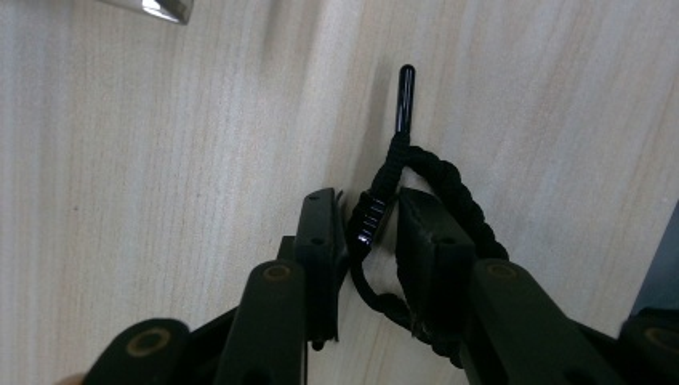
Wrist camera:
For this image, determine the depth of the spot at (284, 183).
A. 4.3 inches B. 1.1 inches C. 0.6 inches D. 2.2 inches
A.
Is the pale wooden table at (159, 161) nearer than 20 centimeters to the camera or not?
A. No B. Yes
B.
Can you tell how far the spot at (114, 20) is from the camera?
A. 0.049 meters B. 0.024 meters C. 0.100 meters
C.
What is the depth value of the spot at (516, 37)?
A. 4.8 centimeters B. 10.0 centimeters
B.
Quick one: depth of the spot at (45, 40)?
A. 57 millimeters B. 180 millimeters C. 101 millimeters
C.
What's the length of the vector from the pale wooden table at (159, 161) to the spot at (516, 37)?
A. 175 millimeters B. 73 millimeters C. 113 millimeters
C.
